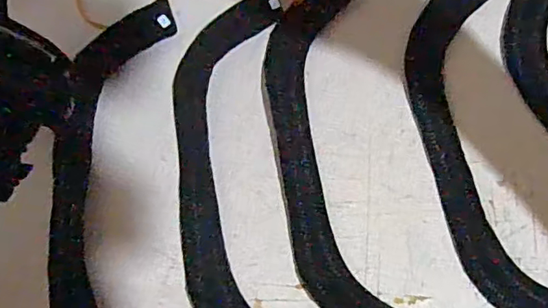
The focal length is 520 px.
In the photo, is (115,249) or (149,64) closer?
(115,249)

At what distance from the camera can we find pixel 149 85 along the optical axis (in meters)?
0.297

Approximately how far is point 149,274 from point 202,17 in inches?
5.75

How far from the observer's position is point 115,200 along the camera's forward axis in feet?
0.906

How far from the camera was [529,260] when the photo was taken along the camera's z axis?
25.8 cm

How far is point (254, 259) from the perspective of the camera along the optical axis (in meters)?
0.267

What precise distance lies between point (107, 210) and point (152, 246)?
0.096 ft

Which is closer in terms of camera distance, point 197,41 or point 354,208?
point 354,208

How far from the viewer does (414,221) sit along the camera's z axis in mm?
269

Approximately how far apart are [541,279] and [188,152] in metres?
0.197

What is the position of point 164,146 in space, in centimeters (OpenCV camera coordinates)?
(-5.7, -0.4, 28.6)

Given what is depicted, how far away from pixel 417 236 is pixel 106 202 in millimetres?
162

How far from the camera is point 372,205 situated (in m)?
0.272

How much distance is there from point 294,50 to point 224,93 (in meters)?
0.047

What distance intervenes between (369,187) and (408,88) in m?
0.062

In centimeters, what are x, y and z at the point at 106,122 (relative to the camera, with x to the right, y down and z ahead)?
(-8.7, -1.6, 28.8)

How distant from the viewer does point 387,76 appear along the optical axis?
11.52 inches

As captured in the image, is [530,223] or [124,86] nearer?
[530,223]

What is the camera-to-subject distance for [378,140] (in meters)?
0.283

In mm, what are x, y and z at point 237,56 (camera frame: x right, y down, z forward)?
(-19, -53, 296)

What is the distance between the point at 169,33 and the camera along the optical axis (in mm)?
305
